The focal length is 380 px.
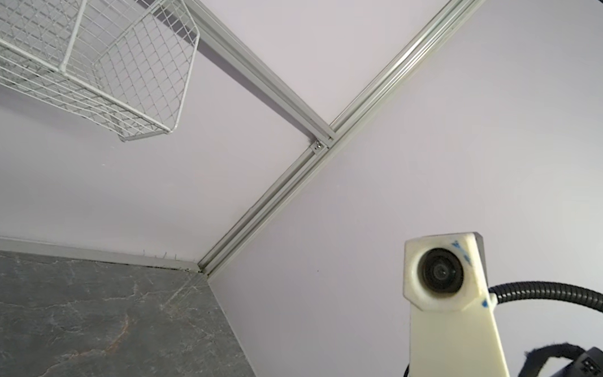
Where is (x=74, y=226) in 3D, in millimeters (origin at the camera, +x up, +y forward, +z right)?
(-56, 651, -341)

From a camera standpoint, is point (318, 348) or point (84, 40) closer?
point (84, 40)

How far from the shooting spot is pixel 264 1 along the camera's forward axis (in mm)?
543

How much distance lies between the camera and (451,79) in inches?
29.51

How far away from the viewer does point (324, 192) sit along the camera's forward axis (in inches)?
32.24

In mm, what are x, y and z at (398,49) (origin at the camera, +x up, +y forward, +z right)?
(270, 775, 206)

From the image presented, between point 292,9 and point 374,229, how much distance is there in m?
0.399

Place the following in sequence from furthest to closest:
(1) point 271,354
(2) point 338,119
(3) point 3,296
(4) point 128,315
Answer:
1. (2) point 338,119
2. (1) point 271,354
3. (4) point 128,315
4. (3) point 3,296

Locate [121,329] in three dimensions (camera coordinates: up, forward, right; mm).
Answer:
(-193, 599, -255)

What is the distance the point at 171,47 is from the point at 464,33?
57.6cm

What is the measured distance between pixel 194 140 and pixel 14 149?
0.224 m

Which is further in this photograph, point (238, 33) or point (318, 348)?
point (318, 348)

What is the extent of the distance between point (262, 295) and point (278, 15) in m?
0.509

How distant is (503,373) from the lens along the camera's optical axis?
133 mm

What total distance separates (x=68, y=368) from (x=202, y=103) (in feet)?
1.213

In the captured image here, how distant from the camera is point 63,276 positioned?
1.962 ft

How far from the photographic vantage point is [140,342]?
1.985 feet

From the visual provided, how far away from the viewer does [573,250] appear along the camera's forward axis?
578 mm

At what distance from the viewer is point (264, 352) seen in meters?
0.774

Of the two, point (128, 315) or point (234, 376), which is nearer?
point (128, 315)

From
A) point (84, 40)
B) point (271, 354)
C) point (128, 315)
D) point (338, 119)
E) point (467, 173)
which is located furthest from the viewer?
point (338, 119)

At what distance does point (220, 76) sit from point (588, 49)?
660 mm

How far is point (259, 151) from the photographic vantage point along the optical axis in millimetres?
772
